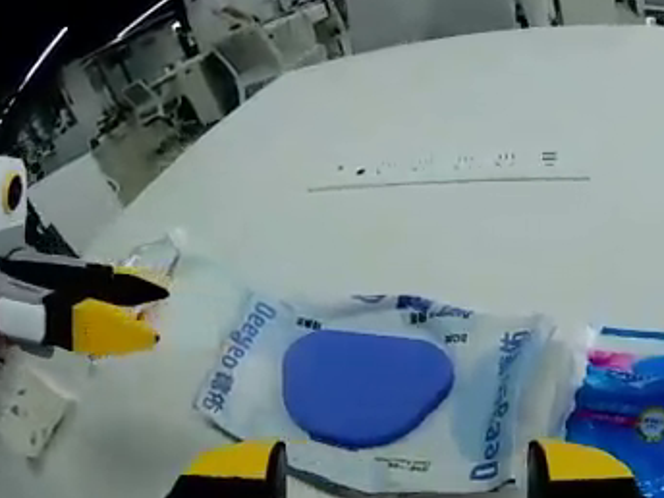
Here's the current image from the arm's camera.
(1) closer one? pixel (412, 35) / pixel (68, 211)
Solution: Pixel (412, 35).
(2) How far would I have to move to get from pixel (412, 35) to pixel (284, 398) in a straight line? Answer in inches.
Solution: They're about 38.3 inches apart.
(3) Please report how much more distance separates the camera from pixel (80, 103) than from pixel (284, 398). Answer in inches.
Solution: It's 162.2 inches farther away.
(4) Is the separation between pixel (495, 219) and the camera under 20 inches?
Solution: yes
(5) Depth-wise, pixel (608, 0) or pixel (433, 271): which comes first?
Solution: Pixel (433, 271) sits closer.
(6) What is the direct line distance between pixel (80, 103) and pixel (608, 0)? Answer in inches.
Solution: Looks like 226.1 inches.
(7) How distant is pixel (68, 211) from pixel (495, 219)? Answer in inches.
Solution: My estimate is 82.0 inches.
